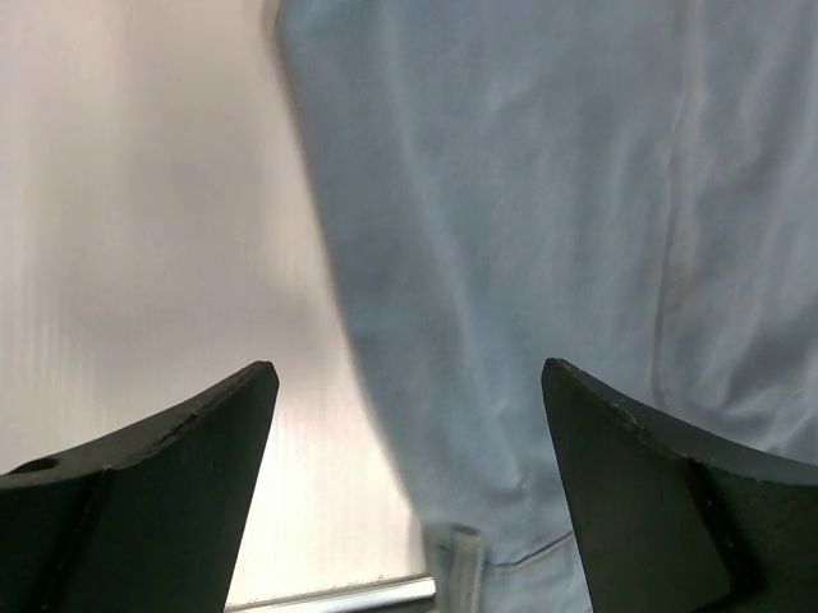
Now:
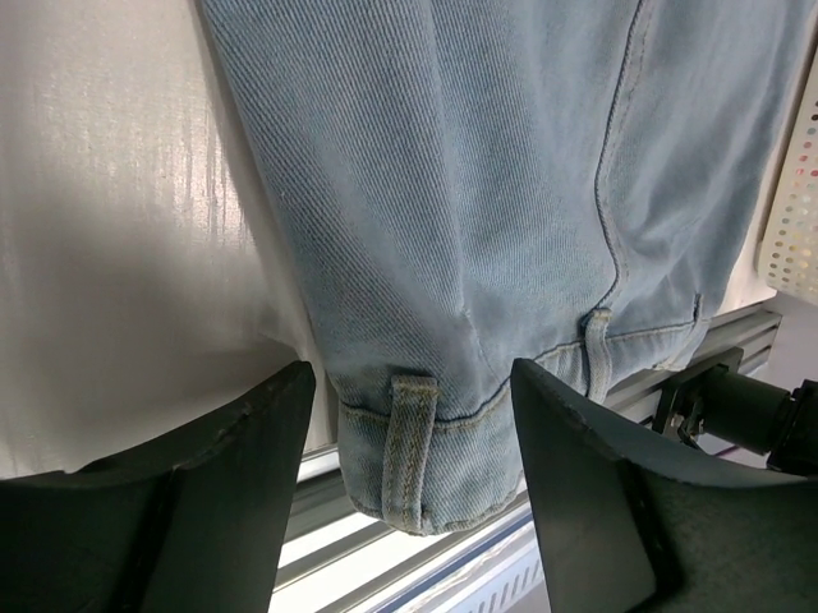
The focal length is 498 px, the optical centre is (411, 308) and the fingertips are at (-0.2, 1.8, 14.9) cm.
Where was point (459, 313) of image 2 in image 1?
[514, 486]
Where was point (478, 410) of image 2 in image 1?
[521, 560]
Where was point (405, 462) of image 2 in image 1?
[464, 591]
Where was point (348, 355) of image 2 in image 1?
[429, 513]
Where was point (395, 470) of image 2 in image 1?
[458, 597]
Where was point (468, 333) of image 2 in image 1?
[520, 501]
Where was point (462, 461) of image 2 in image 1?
[508, 598]
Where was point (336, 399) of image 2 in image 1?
[429, 539]
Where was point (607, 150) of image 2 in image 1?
[662, 350]
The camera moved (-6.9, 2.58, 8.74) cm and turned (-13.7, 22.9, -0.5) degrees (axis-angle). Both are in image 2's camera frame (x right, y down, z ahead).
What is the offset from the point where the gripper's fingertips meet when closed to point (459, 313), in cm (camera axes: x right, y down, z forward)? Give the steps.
Match in image 1: (514, 486)
Lens distortion: small
Corrected for the turn = (514, 486) rotated by (13.7, -22.9, 0.5) degrees = (310, 359)
Disparity in x = 310 − 459 = -149 px
Pixels from centre = 310 − 411 = -101 px
Depth = (focal length × move right − pixels from centre × move ahead) ÷ disparity = (498 × (-6.9) − (-101) × 8.74) ÷ (-149) = (-3436.2 − (-882.74)) ÷ (-149) = -2553.46 ÷ (-149) = 17.1 cm
Right of the camera = (x − centre x) × depth ÷ focal length = (459 − 411) × 17.1 ÷ 498 = 1.6 cm
Down from the camera = (y − centre y) × depth ÷ focal length = (313 − 308) × 17.1 ÷ 498 = 0.2 cm
Offset = (right, down, depth) − fingertips = (1.6, 0.2, 17.1) − (-0.2, 1.8, 14.9) = (1.8, -1.6, 2.2) cm
Between the fingers? no
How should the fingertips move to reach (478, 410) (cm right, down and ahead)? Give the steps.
Match in image 1: (521, 560)
Lens distortion: small
Corrected for the turn = (521, 560) rotated by (13.7, -22.9, 0.5) degrees = (316, 422)
Disparity in x = 316 − 478 = -162 px
Pixels from centre = 316 − 411 = -95 px
Depth = (focal length × move right − pixels from centre × move ahead) ÷ disparity = (498 × (-6.9) − (-95) × 8.74) ÷ (-162) = (-3436.2 − (-830.3)) ÷ (-162) = -2605.9 ÷ (-162) = 16.1 cm
Right of the camera = (x − centre x) × depth ÷ focal length = (478 − 411) × 16.1 ÷ 498 = 2.2 cm
Down from the camera = (y − centre y) × depth ÷ focal length = (410 − 308) × 16.1 ÷ 498 = 3.3 cm
Offset = (right, down, depth) − fingertips = (2.2, 3.3, 16.1) − (-0.2, 1.8, 14.9) = (2.4, 1.5, 1.2) cm
Between the fingers? no
